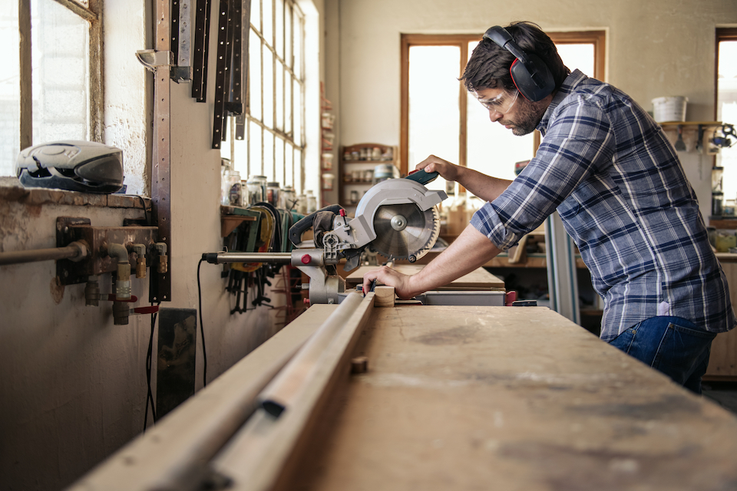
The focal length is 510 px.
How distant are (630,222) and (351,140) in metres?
4.52

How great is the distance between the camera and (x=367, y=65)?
5.39m

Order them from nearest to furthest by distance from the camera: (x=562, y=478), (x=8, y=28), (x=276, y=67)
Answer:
1. (x=562, y=478)
2. (x=8, y=28)
3. (x=276, y=67)

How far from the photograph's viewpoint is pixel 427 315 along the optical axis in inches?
49.8

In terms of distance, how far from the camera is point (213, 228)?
2234 millimetres

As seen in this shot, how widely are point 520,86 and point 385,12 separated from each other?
461cm

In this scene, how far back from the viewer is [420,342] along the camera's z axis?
100cm

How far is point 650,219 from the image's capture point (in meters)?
1.14

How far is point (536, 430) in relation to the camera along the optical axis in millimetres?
598

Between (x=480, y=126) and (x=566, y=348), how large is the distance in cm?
477

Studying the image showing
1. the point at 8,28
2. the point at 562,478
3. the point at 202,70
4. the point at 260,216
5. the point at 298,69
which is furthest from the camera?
the point at 298,69

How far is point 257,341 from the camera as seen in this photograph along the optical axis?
121 inches

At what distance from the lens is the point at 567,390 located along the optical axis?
2.38 feet

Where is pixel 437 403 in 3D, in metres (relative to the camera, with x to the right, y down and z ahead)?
(0.09, 0.21, 0.68)

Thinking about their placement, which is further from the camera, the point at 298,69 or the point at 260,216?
the point at 298,69

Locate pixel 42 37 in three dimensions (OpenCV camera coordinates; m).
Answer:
(-0.97, -0.62, 1.51)

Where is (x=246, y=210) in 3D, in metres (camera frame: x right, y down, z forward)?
(-0.58, -0.17, 2.41)

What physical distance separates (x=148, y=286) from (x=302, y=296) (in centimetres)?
182

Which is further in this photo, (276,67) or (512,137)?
(512,137)

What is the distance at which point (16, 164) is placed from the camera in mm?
1233

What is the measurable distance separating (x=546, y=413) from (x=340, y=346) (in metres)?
0.31

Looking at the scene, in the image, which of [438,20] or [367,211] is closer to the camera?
[367,211]

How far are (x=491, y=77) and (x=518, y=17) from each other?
455 centimetres
